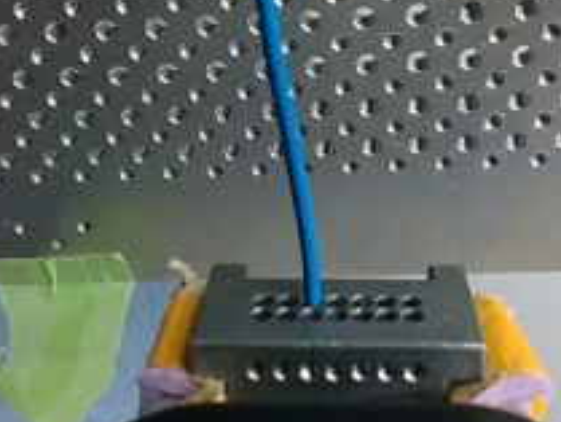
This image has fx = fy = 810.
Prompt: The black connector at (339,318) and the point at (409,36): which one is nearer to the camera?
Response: the black connector at (339,318)

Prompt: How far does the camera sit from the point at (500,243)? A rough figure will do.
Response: 15 inches

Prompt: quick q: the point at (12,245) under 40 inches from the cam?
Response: yes

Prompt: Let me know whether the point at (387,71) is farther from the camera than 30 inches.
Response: no

